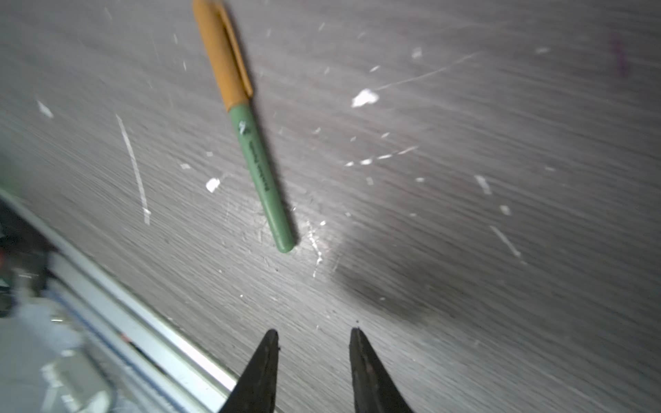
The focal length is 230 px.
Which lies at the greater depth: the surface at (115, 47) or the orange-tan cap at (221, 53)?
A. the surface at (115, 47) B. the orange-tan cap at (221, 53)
A

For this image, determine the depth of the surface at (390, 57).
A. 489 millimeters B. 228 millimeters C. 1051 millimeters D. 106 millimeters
D

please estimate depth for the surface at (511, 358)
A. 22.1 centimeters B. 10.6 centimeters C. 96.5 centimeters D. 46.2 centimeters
B

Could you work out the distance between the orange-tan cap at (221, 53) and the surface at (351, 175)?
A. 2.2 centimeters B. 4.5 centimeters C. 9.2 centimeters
C

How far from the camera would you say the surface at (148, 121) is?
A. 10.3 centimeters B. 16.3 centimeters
B

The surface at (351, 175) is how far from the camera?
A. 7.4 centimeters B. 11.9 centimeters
B

